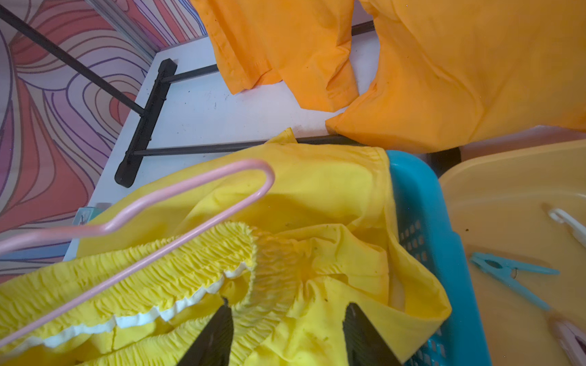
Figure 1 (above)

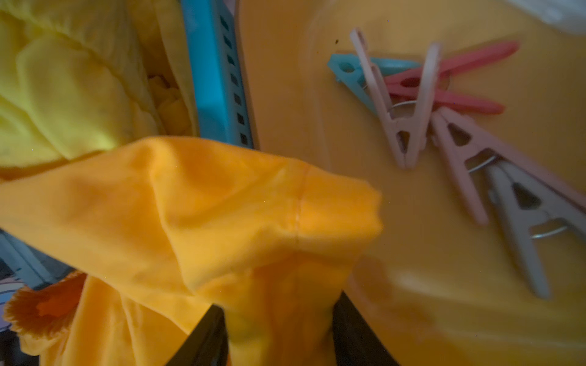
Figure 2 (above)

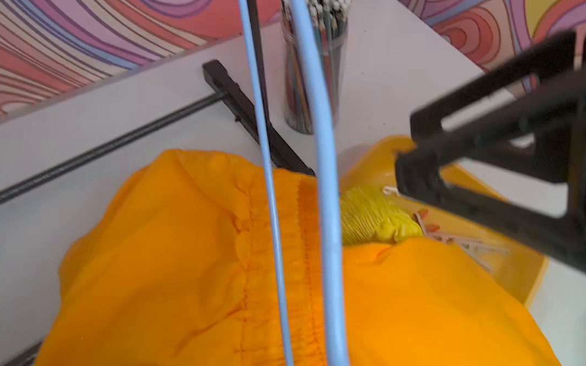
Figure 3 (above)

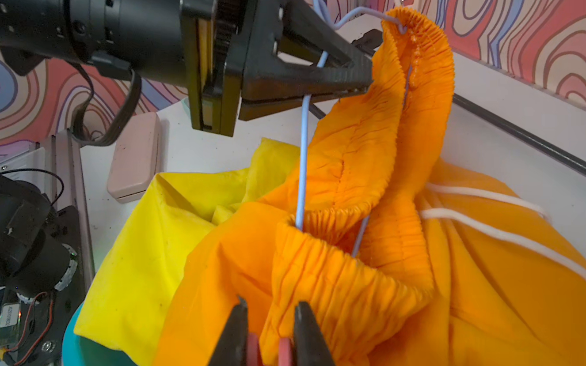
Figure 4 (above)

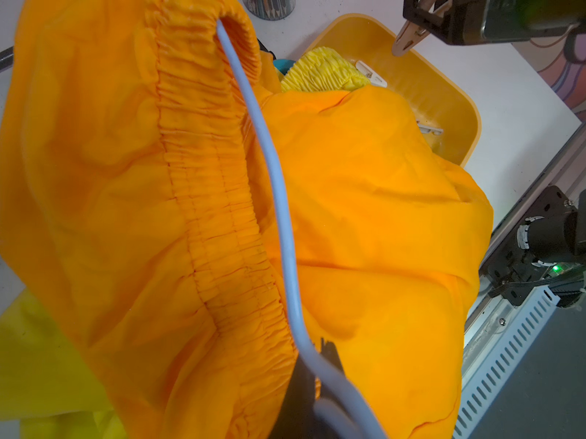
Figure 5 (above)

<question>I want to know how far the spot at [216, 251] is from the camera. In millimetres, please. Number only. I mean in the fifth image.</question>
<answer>130</answer>
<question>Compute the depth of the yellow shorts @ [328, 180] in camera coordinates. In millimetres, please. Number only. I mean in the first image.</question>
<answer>180</answer>
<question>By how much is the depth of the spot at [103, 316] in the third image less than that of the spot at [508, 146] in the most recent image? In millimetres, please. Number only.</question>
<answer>125</answer>
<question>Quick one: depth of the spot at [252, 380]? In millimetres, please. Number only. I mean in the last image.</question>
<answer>123</answer>
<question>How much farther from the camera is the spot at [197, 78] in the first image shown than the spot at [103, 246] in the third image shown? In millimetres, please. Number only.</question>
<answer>252</answer>
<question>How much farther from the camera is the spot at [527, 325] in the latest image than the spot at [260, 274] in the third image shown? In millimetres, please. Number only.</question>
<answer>84</answer>
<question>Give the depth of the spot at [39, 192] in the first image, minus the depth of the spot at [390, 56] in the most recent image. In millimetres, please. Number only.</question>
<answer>148</answer>
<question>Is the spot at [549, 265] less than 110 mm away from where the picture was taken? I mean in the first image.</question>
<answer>no</answer>
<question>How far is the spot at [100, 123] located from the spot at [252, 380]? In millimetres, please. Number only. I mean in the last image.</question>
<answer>137</answer>
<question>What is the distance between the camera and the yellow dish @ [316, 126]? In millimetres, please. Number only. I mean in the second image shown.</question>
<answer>158</answer>
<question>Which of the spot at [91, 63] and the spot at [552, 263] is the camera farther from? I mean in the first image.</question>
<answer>spot at [91, 63]</answer>
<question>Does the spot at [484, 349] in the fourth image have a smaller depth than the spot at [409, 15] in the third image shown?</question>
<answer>yes</answer>
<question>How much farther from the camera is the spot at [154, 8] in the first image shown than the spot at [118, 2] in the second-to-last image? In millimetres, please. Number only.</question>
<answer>466</answer>
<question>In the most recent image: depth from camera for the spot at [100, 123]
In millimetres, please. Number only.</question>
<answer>126</answer>
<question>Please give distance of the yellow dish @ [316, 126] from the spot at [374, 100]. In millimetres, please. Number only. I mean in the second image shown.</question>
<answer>46</answer>
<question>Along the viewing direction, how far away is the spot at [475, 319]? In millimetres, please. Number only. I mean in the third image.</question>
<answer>274</answer>
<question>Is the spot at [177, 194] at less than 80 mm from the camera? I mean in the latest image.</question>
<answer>no</answer>
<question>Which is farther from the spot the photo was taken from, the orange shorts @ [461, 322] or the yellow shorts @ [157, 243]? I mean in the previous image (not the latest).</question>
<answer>yellow shorts</answer>
